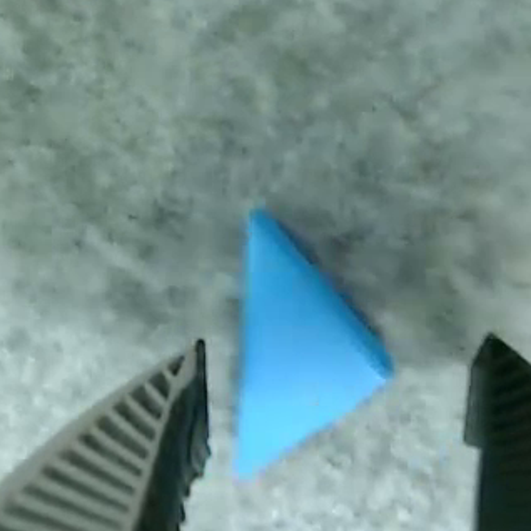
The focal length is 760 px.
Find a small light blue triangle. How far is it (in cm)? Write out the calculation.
Position in the image: (293, 344)
Endpoints: (239, 343), (387, 353)
Size in the image = sqrt((387 - 239)^2 + (353 - 343)^2) = 148 px
Actual size: about 2.5 cm
Distance = focal length * actual size / size in the image = 760 * 2.5 / 148 = 12.8 cm
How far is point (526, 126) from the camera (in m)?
0.113
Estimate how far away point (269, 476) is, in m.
0.138
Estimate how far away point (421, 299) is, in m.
0.125
